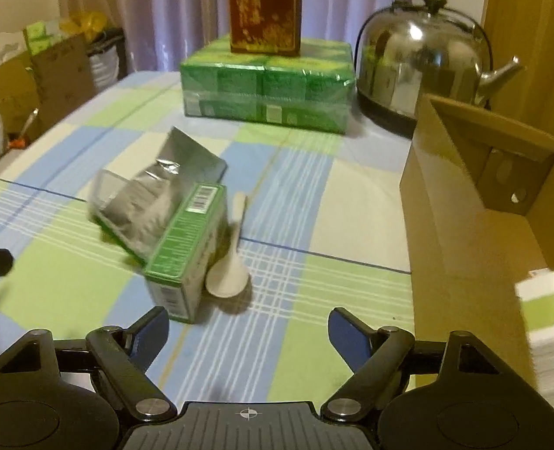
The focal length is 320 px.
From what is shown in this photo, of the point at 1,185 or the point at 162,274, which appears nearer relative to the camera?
the point at 162,274

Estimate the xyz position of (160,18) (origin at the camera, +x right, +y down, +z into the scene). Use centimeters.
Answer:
(-50.9, -95.3, 120.8)

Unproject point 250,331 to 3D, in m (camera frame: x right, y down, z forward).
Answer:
(-0.019, 0.079, 0.235)

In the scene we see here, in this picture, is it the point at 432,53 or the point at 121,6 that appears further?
the point at 121,6

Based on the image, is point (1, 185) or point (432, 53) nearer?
point (1, 185)

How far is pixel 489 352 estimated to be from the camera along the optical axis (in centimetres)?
7.3

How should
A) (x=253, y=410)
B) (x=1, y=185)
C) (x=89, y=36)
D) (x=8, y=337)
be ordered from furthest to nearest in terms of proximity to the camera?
(x=89, y=36) > (x=1, y=185) > (x=8, y=337) > (x=253, y=410)

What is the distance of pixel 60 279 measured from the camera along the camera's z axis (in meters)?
0.25

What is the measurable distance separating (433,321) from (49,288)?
1.044ft

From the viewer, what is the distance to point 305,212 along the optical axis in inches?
13.25

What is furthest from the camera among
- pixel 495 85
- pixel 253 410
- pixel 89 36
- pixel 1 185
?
pixel 89 36

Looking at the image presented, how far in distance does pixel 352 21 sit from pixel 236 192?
120.8 centimetres

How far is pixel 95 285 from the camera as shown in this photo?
0.25 meters

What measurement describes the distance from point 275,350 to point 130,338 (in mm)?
155

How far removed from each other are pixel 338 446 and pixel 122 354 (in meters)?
0.06

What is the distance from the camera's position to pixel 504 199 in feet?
1.14

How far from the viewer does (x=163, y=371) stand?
20.4 cm

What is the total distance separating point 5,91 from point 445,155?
4.326ft

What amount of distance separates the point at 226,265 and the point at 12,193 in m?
0.34

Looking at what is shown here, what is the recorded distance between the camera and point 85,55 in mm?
1048

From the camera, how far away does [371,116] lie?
19.93 inches

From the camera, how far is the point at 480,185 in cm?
34.3

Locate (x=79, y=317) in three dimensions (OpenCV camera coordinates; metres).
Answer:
(-0.162, 0.077, 0.226)
